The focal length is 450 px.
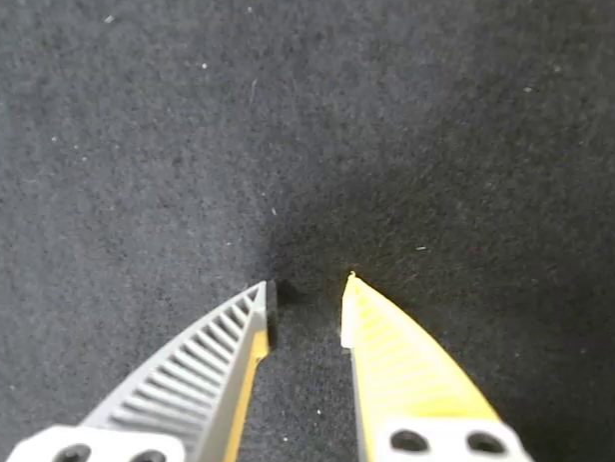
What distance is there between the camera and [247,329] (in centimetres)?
10.2

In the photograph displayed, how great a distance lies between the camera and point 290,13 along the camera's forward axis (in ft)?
0.34

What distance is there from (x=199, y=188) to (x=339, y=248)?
0.04 meters

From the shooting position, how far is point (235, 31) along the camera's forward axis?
10.6 centimetres

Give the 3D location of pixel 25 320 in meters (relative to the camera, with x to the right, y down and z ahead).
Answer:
(-0.084, 0.027, 0.135)

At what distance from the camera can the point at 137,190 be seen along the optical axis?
119 mm

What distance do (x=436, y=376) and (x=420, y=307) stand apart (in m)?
0.03

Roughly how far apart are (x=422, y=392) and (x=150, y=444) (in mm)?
49

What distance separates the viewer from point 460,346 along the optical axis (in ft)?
0.41

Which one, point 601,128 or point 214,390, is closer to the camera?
point 214,390

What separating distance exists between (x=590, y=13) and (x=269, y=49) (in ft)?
0.23

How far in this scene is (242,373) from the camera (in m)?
0.10

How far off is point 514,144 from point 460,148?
1.2cm

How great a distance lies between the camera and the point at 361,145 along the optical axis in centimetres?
11.1

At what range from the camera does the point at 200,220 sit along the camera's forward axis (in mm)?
120

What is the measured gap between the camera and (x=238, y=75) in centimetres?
10.9

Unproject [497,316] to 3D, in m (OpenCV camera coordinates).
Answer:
(0.050, 0.022, 0.121)

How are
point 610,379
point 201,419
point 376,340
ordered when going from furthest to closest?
point 610,379, point 376,340, point 201,419

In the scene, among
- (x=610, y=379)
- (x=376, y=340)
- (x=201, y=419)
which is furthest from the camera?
(x=610, y=379)

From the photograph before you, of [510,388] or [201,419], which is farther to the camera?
[510,388]

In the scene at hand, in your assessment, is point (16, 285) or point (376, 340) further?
point (16, 285)

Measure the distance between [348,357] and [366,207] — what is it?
1.68 inches

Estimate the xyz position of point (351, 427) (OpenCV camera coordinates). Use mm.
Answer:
(13, 57, 133)
